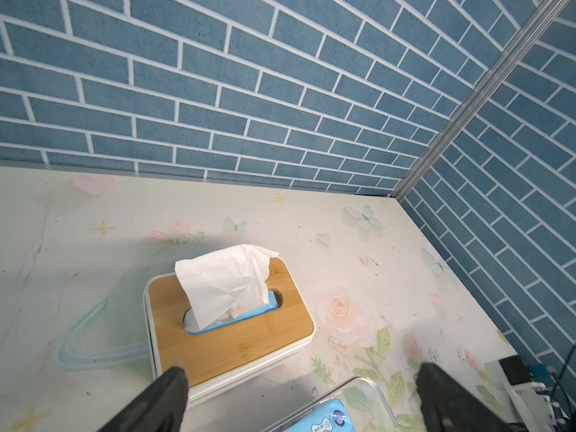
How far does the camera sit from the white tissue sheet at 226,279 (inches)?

8.9 inches

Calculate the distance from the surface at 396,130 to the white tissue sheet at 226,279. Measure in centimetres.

59.7 centimetres

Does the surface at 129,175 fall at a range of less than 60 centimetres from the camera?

yes

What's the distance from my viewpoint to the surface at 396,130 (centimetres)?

63.6 centimetres

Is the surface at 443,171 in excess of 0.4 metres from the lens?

yes

